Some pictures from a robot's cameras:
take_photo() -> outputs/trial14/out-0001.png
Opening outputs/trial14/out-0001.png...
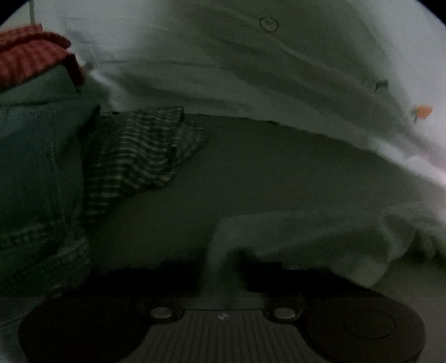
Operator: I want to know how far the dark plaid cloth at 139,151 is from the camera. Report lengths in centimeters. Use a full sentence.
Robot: In camera coordinates, the dark plaid cloth at 139,151 has a depth of 21.9 cm.
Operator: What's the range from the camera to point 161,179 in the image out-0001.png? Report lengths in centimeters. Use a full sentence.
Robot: The distance between the camera and point 161,179 in the image out-0001.png comes out to 22.9 cm.
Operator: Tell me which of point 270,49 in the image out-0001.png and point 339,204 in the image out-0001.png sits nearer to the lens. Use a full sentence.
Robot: Between point 270,49 in the image out-0001.png and point 339,204 in the image out-0001.png, the one more in the foreground is point 339,204 in the image out-0001.png.
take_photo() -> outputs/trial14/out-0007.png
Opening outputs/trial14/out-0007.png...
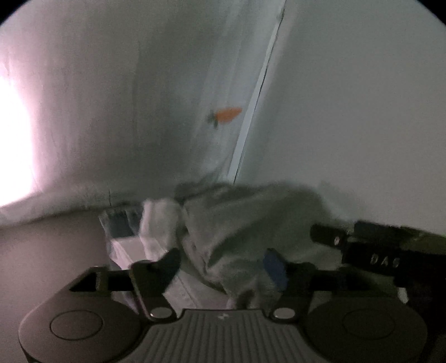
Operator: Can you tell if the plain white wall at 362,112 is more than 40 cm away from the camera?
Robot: nope
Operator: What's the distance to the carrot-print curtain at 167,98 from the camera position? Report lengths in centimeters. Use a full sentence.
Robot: The carrot-print curtain at 167,98 is at a depth of 30.9 cm.
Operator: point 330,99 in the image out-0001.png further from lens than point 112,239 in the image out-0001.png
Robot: yep
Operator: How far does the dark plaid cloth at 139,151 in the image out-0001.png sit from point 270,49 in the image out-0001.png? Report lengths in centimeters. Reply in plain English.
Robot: Straight-line distance, point 270,49 in the image out-0001.png to the dark plaid cloth at 139,151 in the image out-0001.png: 27.0 cm.
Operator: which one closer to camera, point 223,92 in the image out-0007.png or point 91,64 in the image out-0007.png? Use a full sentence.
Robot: In the depth comparison of point 223,92 in the image out-0007.png and point 91,64 in the image out-0007.png, the closer one is point 91,64 in the image out-0007.png.
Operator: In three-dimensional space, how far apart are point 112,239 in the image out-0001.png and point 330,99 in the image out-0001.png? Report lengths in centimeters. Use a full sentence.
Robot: In the real scene, point 112,239 in the image out-0001.png and point 330,99 in the image out-0001.png are separated by 40.4 cm, point to point.
